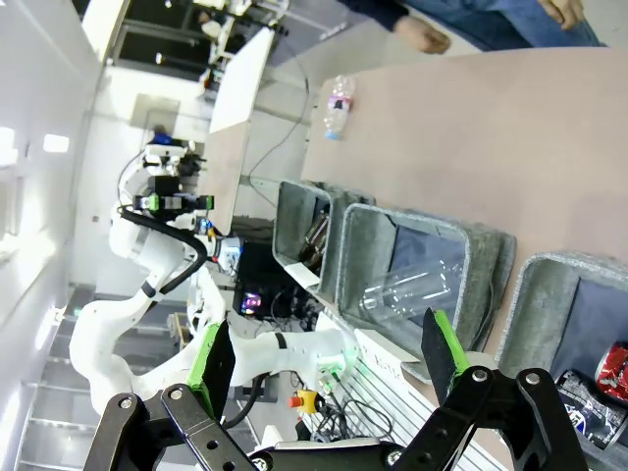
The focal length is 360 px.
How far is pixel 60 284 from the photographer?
3606 millimetres

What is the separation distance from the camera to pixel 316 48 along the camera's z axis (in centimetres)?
307.9

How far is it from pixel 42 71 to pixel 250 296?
271.6cm

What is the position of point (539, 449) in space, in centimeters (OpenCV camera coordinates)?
(6.0, 5.6, 7.1)

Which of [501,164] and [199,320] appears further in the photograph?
[199,320]

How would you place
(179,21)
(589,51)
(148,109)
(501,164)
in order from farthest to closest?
(148,109), (179,21), (501,164), (589,51)

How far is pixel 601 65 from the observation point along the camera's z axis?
32.5 centimetres

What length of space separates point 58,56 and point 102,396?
3.385 metres

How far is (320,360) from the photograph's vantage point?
96.3 cm

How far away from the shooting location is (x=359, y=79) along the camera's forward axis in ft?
2.844

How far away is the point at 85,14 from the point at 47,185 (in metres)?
2.319

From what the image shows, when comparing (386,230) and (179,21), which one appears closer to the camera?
(386,230)

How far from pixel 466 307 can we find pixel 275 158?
87.71 inches

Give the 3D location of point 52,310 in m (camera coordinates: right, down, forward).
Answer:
(-3.015, 0.795, 3.306)

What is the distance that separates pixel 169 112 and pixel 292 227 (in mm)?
4433

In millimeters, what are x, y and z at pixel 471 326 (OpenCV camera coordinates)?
(211, 114, 443)

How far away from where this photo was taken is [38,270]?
9.488ft

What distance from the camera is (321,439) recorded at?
977 millimetres

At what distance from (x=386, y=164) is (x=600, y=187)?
454mm

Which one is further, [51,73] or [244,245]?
[51,73]

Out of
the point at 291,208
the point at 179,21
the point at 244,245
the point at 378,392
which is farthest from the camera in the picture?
the point at 179,21

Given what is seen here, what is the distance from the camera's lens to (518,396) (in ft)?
0.294

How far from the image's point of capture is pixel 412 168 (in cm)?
66.4
